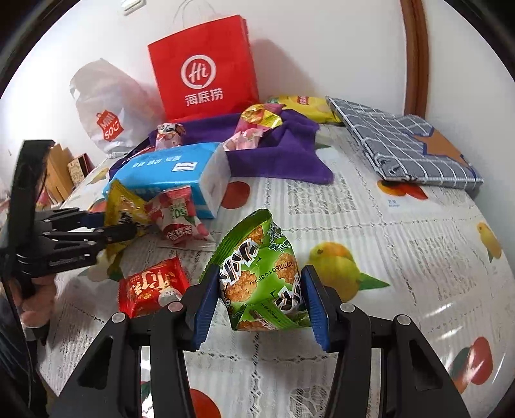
estimated width of the green snack packet: 0.045 m.
the green snack packet or the folded grey checked cloth located at (406, 145) in front: The green snack packet.
Euclidean distance the green snack packet located at (261, 277) to the folded grey checked cloth located at (406, 145): 0.350 m.
the red paper bag located at (206, 68) to the purple cloth located at (283, 154) dist: 0.294 m.
farther of the purple cloth located at (283, 154) and the red paper bag: The red paper bag.
